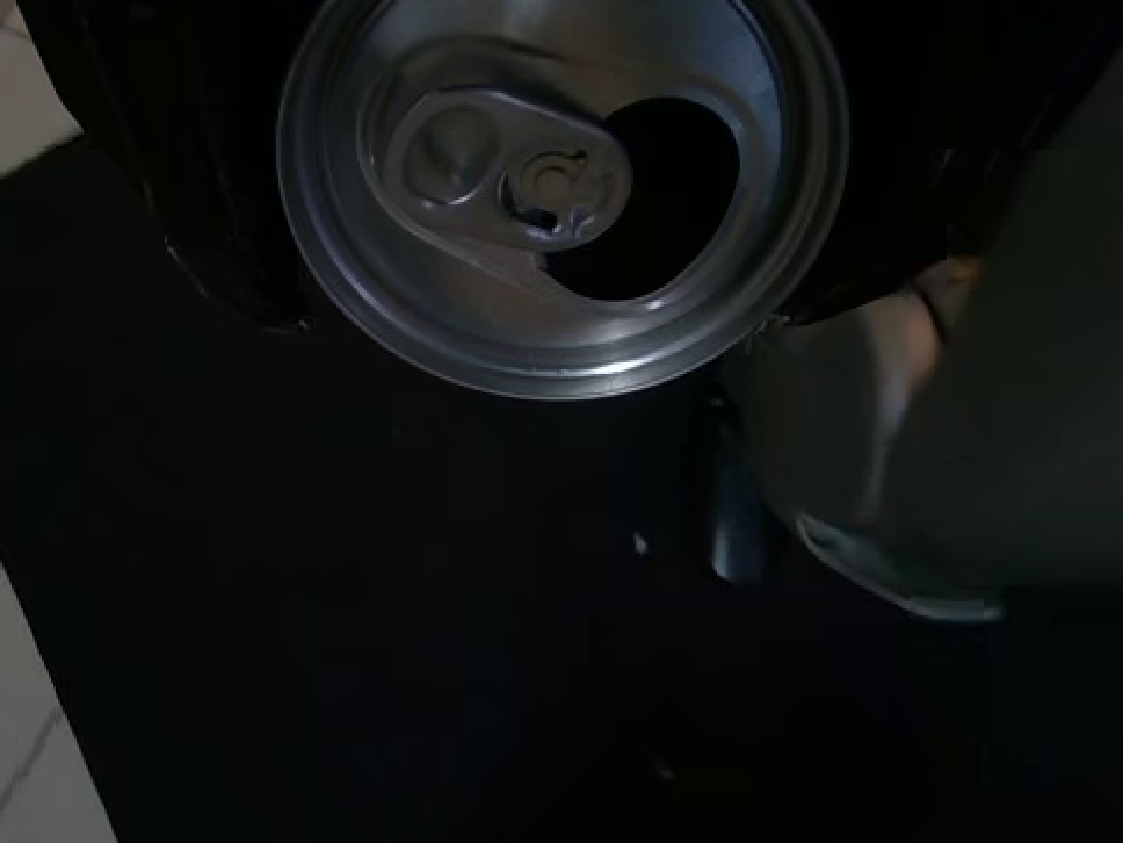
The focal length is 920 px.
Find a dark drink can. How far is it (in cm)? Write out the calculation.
Location: (564, 140)
Edges: (279, 125), (848, 125)
Apparent size = 848 - 279 = 569 px
True size ~ 4.9 cm
Distance from the camera = focal length * true size / apparent size = 920 * 4.9 / 569 = 7.9 cm
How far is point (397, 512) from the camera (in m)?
0.60
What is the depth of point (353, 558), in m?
0.60
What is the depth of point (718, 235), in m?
0.09
